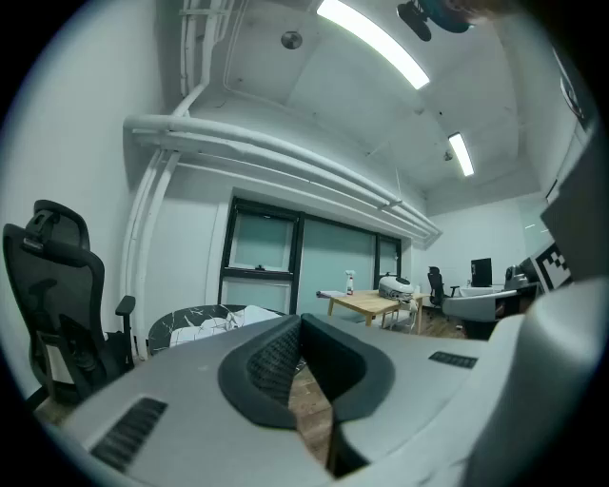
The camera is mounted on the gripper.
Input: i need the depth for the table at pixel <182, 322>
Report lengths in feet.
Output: Depth: 1.7 feet.
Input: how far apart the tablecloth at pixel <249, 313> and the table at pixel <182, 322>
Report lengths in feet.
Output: Somewhere around 1.2 feet.
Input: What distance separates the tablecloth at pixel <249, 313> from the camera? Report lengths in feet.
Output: Looks like 1.9 feet.
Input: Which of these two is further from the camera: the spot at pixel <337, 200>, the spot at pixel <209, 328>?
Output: The spot at pixel <337, 200>, I'd say.
